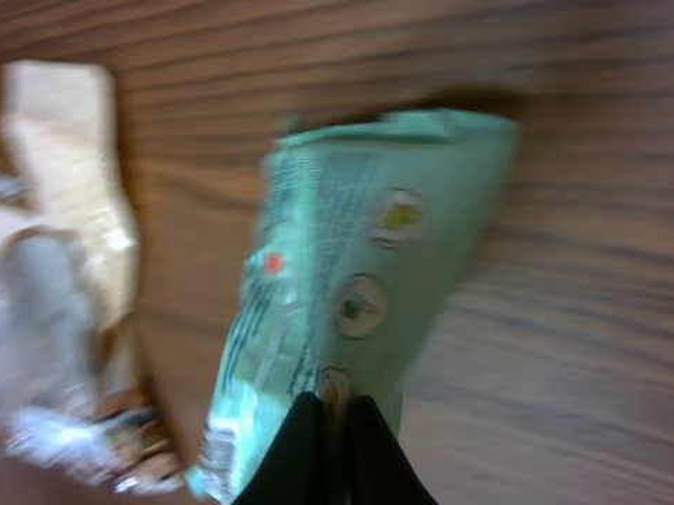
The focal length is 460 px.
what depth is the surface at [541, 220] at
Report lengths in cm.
approximately 13.0 cm

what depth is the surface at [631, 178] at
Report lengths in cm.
approximately 11.6 cm

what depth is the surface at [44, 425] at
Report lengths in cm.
approximately 23.3 cm

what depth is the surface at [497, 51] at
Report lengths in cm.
approximately 11.8 cm

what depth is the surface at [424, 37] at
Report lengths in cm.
approximately 12.4 cm

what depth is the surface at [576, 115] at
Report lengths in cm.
approximately 11.6 cm

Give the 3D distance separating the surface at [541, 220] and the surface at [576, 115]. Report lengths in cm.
approximately 3.0 cm

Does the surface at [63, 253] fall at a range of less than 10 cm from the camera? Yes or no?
no

